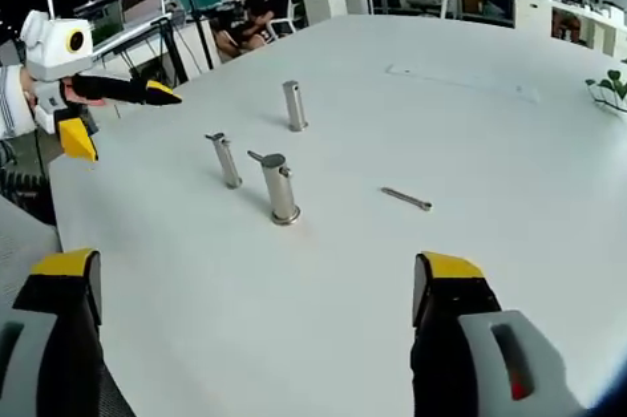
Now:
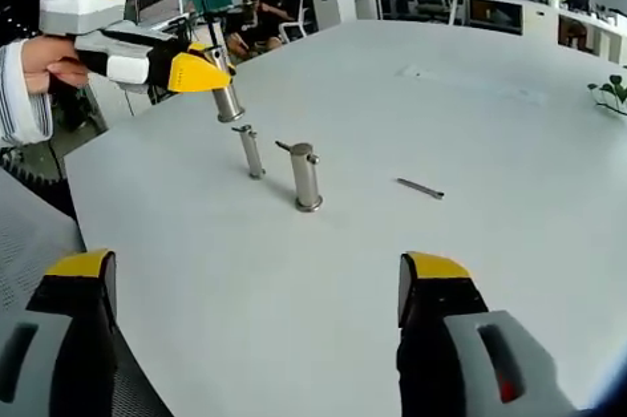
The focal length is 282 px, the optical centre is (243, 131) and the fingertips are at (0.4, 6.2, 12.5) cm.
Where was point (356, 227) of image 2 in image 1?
[336, 242]
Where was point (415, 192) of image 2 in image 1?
[401, 202]
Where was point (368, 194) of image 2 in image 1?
[350, 205]
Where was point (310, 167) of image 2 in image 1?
[283, 180]
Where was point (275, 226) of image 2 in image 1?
[252, 239]
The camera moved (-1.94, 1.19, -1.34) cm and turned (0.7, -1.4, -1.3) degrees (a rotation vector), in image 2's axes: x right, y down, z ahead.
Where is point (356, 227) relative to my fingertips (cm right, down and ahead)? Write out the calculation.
Match in image 1: (336, 242)
Lens distortion: large, but it has little effect on this depth
Without the rotation = (336, 242) rotated by (-0.7, 1.4, 1.3) degrees = (342, 249)
Shift in y = 249 - 227 = 22 px
Pixels from centre = 249 - 131 = 118 px
Depth = (focal length × move down - pixels from centre × move ahead) / shift = (282 × 1.19 - 118 × (-1.34)) / 22 = (335.58 - (-158.12)) / 22 = 493.7 / 22 = 22.4 cm
Right of the camera ≈ 10.0 cm
Down from the camera ≈ 8.5 cm
From the fingertips = (right, down, depth) - fingertips = (10.0, 8.5, 22.4) - (0.4, 6.2, 12.5) = (9.6, 2.3, 9.9) cm
Between the fingers? no
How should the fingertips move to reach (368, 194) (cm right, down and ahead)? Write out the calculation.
Match in image 1: (350, 205)
Lens distortion: large, but it has little effect on this depth
Without the rotation = (350, 205) rotated by (-0.7, 1.4, 1.3) degrees = (357, 212)
Shift in y = 212 - 194 = 18 px
Pixels from centre = 212 - 131 = 81 px
Depth = (focal length × move down - pixels from centre × move ahead) / shift = (282 × 1.19 - 81 × (-1.34)) / 18 = (335.58 - (-108.54)) / 18 = 444.12 / 18 = 24.7 cm
Right of the camera ≈ 12.0 cm
Down from the camera ≈ 6.0 cm
From the fingertips = (right, down, depth) - fingertips = (12.0, 6.0, 24.7) - (0.4, 6.2, 12.5) = (11.6, -0.2, 12.2) cm
Between the fingers? no
